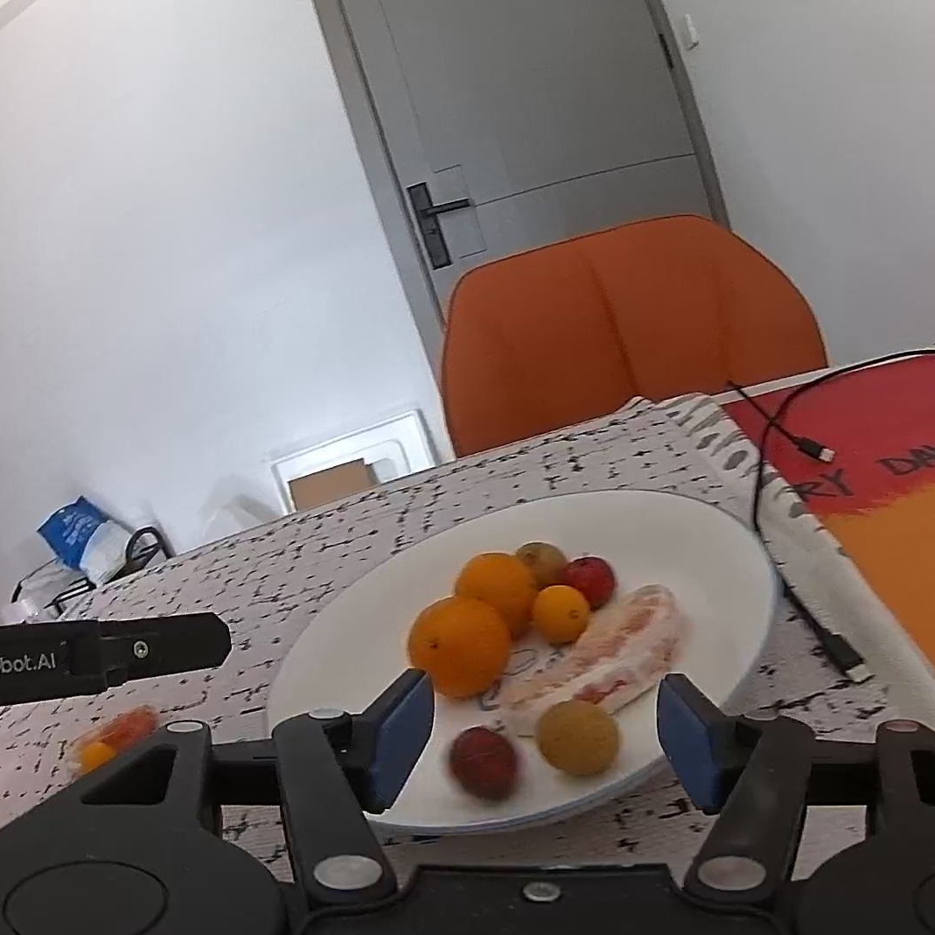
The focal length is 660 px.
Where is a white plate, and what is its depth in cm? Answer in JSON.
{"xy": [686, 545], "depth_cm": 28.0}
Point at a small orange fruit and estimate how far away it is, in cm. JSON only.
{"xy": [457, 639], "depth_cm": 24.8}
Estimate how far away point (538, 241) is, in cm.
159.0
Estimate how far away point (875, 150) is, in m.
0.821
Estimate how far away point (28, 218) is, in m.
1.371
